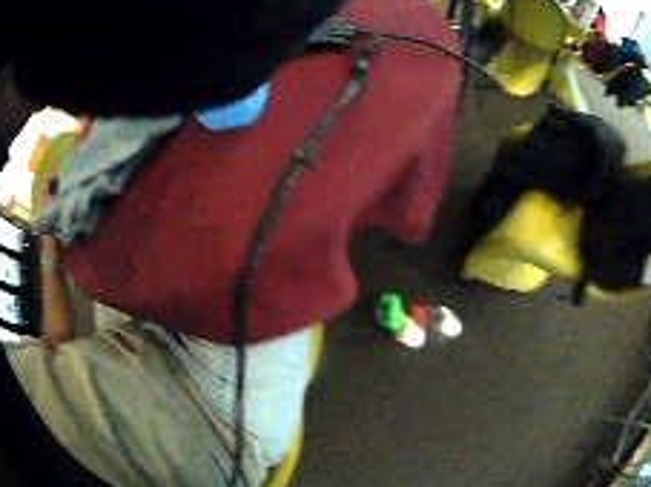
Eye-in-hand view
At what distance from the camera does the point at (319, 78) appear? The point at (319, 78) has a depth from the camera of 18.9 cm.
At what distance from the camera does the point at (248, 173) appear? The point at (248, 173) has a depth from the camera of 17.0 cm.
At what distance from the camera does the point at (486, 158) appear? The point at (486, 158) has a depth from the camera of 81.4 cm.
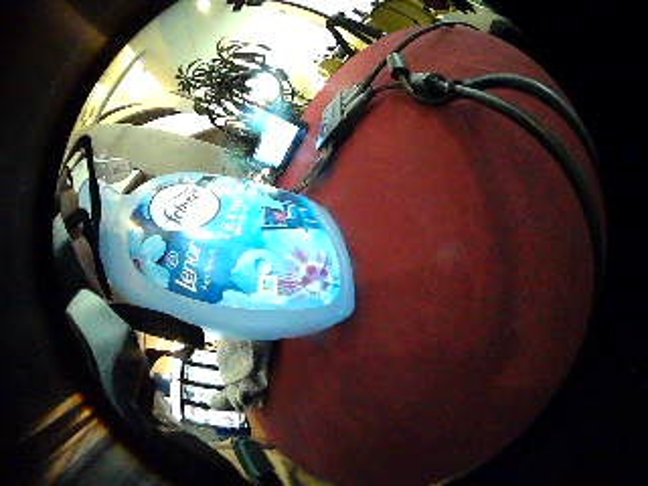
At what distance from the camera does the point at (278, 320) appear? The point at (278, 320) has a depth from the camera of 5.2 cm.
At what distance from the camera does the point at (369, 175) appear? The point at (369, 175) has a depth from the camera of 8.2 cm.
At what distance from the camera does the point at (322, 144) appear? The point at (322, 144) has a depth from the camera of 13.5 cm.
